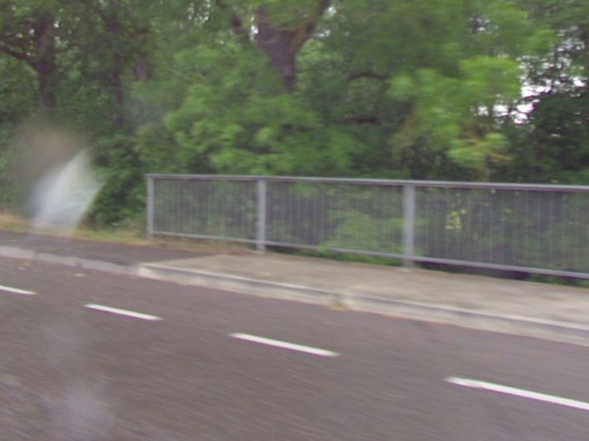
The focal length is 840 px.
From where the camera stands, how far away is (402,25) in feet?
40.7

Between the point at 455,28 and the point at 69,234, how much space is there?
728 cm

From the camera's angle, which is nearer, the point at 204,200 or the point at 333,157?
the point at 333,157

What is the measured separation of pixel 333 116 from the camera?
502 inches

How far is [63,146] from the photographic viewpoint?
16873 millimetres

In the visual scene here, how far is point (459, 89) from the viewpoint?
10696mm

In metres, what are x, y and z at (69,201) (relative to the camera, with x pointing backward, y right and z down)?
(-15.68, -4.22, -0.36)

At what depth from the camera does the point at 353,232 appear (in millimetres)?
11048

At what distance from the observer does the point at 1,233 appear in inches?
557

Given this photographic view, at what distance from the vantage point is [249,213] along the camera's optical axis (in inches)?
477

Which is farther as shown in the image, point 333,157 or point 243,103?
point 243,103

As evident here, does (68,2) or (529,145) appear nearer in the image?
(529,145)

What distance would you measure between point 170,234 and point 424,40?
477cm

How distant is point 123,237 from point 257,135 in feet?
8.55

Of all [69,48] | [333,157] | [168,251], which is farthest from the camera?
[69,48]

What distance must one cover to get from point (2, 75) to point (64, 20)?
27.0ft

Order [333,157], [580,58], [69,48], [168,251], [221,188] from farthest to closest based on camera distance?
[69,48] > [580,58] > [221,188] > [333,157] > [168,251]

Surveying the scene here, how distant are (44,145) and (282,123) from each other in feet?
25.4

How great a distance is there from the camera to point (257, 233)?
494 inches

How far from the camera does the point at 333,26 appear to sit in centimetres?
1343

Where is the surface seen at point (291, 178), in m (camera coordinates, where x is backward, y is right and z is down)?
(-11.85, -0.05, -0.58)

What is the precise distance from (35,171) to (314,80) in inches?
301

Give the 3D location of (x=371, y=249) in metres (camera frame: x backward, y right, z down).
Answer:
(-10.95, 1.00, 0.36)
